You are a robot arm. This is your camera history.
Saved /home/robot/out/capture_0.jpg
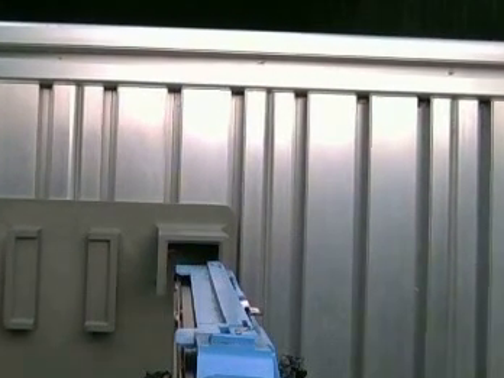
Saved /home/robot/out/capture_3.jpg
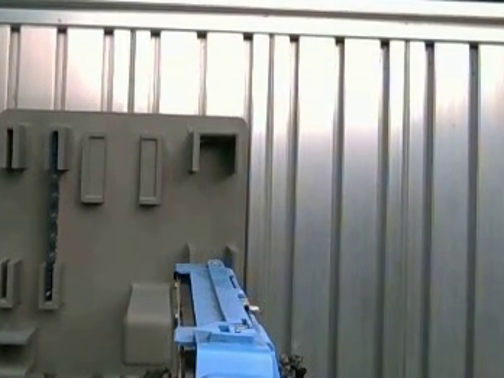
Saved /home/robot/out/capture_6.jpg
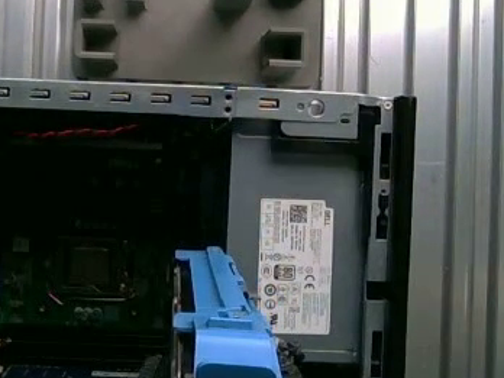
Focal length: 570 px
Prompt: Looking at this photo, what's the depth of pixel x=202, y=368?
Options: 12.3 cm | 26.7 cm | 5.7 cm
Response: 12.3 cm

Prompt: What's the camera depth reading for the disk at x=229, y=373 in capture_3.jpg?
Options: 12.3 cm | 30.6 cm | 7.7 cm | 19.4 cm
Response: 12.3 cm

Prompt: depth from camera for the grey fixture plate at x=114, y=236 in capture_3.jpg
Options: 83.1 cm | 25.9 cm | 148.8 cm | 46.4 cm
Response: 46.4 cm

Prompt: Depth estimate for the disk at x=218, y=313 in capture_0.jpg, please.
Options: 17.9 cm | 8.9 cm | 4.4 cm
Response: 17.9 cm

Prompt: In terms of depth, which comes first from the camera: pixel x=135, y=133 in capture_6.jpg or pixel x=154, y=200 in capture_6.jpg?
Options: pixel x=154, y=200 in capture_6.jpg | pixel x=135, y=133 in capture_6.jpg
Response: pixel x=135, y=133 in capture_6.jpg

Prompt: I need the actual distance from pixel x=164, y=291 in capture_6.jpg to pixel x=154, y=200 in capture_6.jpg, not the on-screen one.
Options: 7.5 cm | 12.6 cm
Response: 7.5 cm

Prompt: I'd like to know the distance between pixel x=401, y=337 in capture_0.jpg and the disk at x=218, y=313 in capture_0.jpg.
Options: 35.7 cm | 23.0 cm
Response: 23.0 cm

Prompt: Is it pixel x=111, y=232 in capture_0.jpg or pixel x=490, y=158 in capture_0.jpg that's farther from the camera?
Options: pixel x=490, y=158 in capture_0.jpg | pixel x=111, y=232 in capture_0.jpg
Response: pixel x=490, y=158 in capture_0.jpg

